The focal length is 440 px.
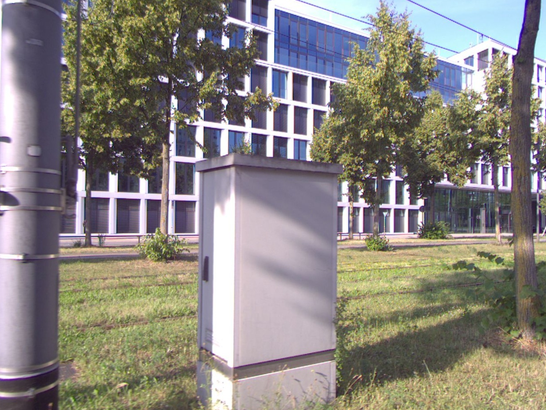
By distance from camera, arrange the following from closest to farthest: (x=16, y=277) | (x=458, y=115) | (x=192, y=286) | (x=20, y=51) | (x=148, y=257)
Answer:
(x=20, y=51)
(x=192, y=286)
(x=16, y=277)
(x=148, y=257)
(x=458, y=115)

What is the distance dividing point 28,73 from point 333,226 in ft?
7.28

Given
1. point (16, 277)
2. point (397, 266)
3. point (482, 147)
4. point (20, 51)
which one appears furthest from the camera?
point (482, 147)

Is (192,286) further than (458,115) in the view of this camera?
No

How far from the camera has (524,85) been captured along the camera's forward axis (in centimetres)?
536

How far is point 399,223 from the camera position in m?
57.8

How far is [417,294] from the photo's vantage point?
329 inches

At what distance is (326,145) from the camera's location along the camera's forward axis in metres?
32.7

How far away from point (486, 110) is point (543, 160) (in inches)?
402

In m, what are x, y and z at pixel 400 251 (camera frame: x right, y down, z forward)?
(5.14, 1.84, 18.53)

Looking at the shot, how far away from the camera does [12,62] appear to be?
208cm

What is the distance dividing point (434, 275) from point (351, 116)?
11.3 m

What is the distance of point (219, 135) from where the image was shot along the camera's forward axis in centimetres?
4236

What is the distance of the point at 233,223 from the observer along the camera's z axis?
2.80 meters

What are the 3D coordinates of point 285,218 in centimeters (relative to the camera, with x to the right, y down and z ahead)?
(8, 9, 304)

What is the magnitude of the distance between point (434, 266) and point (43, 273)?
10451 millimetres

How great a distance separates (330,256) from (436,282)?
7474mm

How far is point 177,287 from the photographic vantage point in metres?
8.50

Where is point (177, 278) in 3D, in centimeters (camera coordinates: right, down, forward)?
(-216, 159, 963)

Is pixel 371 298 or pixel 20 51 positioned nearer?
pixel 20 51

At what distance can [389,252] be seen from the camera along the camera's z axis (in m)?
18.1

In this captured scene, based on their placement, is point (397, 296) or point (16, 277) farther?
point (16, 277)

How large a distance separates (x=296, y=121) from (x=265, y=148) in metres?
5.37
